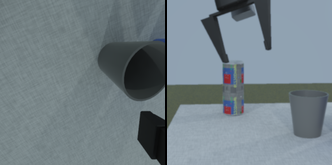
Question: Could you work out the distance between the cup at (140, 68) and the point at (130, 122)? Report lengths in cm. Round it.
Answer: 15

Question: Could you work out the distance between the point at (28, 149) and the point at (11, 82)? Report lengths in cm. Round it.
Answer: 13

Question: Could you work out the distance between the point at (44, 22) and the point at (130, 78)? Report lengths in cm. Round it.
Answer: 16

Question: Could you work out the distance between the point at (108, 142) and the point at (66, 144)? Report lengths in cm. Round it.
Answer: 10

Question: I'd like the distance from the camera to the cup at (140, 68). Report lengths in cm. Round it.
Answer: 27

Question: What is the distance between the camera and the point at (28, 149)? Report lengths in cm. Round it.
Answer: 28

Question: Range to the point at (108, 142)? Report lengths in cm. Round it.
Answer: 36

